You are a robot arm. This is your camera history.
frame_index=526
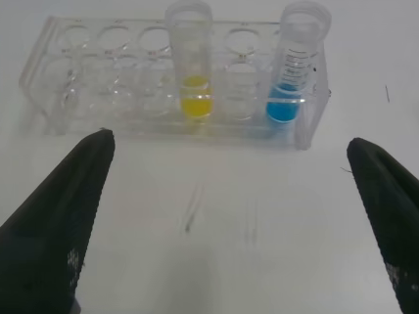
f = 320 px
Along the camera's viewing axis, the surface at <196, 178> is 11.0 inches out.
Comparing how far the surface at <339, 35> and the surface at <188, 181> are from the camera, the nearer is the surface at <188, 181>.
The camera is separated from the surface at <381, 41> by 13.8 inches.
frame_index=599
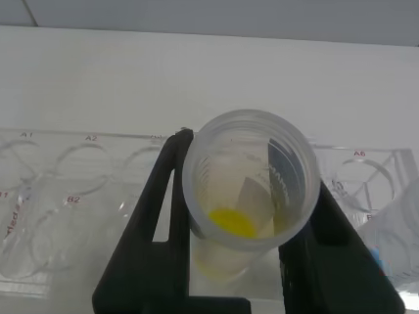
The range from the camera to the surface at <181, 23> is 12.3 inches.
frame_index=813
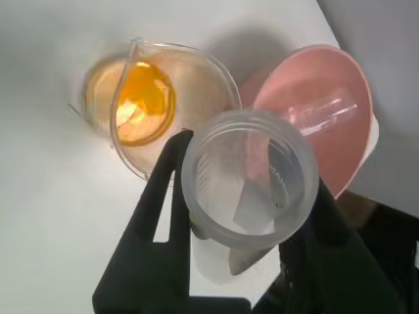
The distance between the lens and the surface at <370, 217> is 38.8 inches.
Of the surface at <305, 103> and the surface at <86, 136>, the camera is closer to the surface at <86, 136>.
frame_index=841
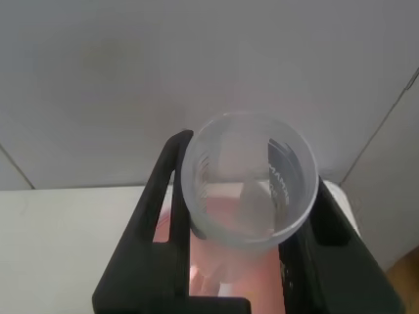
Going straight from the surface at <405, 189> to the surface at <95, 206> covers 17.6 inches.
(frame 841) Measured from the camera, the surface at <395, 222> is 23.4 inches away.
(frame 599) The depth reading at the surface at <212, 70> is 11.7 inches.
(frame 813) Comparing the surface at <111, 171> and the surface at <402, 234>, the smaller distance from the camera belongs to the surface at <111, 171>.
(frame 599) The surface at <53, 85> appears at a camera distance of 10.9 inches.
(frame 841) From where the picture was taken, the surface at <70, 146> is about 12.8 inches away.
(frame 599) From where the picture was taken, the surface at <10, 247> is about 8.0 inches away.
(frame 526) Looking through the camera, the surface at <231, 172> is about 11.1 inches away.
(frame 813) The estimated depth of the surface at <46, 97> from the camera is 9.2 inches.
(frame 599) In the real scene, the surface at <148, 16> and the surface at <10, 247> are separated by 9.1 inches, point to point.
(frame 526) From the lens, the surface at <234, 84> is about 12.1 inches away.
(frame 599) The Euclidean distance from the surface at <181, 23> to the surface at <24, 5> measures 5.9 inches.
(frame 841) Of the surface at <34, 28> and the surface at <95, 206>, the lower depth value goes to the surface at <34, 28>.
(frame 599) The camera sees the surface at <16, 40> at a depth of 12.0 inches.
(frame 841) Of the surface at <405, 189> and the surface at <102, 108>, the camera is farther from the surface at <405, 189>.
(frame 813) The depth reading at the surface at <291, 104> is 13.0 inches.
